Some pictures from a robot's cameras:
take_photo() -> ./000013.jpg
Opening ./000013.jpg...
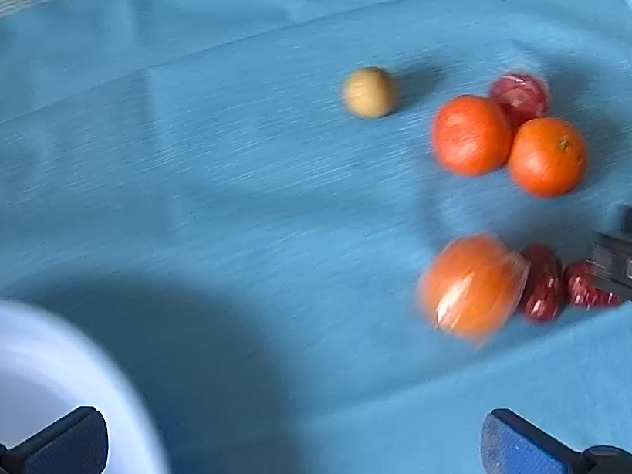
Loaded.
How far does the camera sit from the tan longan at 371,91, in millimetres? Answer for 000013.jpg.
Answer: ~262 millimeters
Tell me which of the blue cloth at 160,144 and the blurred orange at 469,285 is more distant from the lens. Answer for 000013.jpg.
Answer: the blue cloth
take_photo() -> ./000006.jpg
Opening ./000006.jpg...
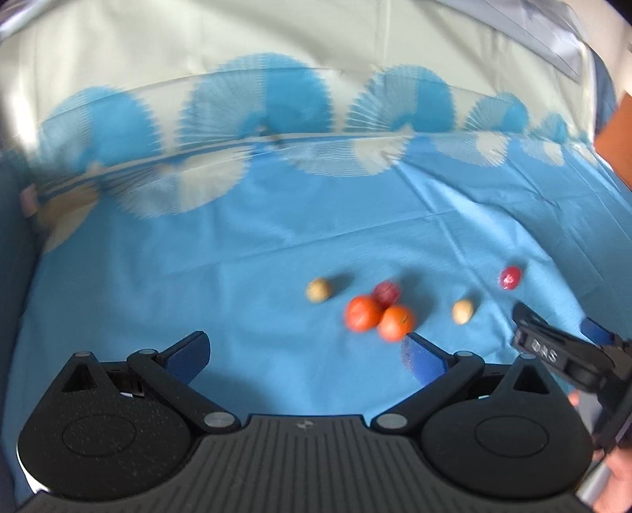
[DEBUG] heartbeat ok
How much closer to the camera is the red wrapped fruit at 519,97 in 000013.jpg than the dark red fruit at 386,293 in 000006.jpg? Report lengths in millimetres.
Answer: 56 millimeters
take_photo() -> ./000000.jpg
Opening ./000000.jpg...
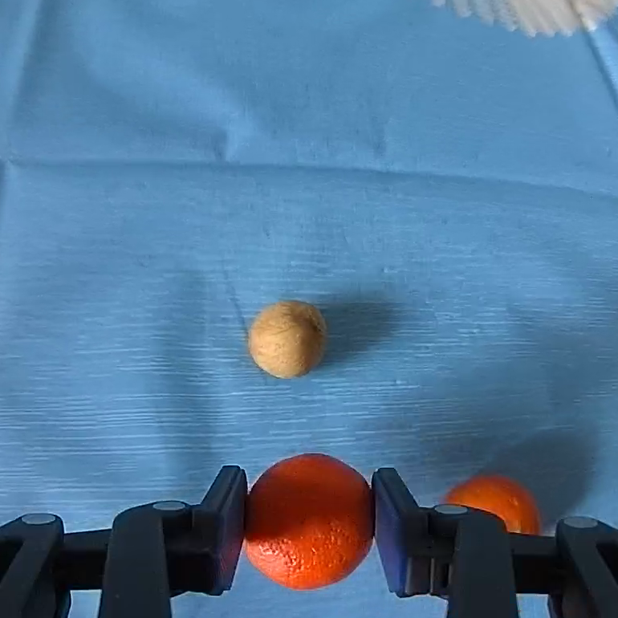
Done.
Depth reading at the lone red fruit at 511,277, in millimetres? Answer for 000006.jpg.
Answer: ~314 millimeters
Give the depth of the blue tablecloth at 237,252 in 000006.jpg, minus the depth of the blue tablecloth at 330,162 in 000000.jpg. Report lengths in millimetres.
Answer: 121 millimeters
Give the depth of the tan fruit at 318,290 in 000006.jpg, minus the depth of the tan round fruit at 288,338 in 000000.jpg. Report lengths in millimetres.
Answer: 117 millimeters
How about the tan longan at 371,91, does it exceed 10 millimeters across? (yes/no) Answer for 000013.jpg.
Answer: yes
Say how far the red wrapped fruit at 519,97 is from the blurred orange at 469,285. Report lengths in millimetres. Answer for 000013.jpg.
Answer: ~103 millimeters
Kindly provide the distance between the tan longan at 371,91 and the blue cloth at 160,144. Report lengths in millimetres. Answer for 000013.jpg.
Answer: ~108 millimeters
